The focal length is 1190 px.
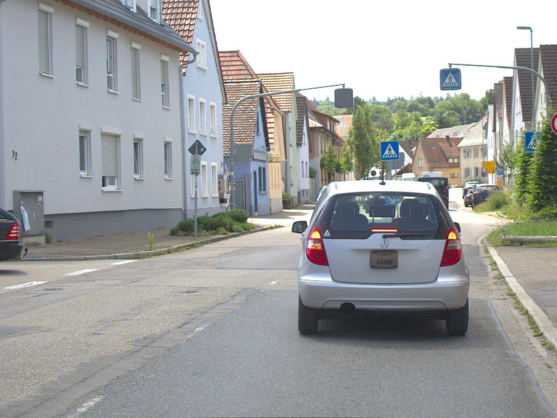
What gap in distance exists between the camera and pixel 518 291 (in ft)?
57.1

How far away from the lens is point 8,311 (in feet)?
48.5

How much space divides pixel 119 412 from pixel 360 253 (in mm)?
4166

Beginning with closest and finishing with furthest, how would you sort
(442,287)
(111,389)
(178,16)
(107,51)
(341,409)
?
1. (341,409)
2. (111,389)
3. (442,287)
4. (107,51)
5. (178,16)

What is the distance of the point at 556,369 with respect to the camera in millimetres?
10375

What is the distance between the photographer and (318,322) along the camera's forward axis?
12.1 m

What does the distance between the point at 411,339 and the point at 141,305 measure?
14.7 feet

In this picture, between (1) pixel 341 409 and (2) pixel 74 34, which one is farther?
(2) pixel 74 34

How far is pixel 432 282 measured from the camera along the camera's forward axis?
463 inches

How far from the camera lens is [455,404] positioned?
28.4 ft

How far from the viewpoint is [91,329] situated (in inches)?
501

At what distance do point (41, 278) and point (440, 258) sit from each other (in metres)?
10.6

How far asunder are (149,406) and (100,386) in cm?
83

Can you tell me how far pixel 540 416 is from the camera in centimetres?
827

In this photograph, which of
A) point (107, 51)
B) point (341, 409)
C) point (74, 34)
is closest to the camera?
point (341, 409)

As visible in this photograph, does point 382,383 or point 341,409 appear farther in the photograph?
point 382,383

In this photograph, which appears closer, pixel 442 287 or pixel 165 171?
pixel 442 287

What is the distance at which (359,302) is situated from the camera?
11766mm

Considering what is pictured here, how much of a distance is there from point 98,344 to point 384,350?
2.75 meters

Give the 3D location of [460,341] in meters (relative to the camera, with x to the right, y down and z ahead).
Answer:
(1.84, 1.32, 12.04)

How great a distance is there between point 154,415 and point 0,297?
9.26 meters

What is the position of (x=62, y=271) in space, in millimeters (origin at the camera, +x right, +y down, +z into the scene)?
(-4055, 1162, 22354)

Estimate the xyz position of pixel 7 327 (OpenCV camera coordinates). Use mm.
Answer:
(-2936, 1272, 12938)
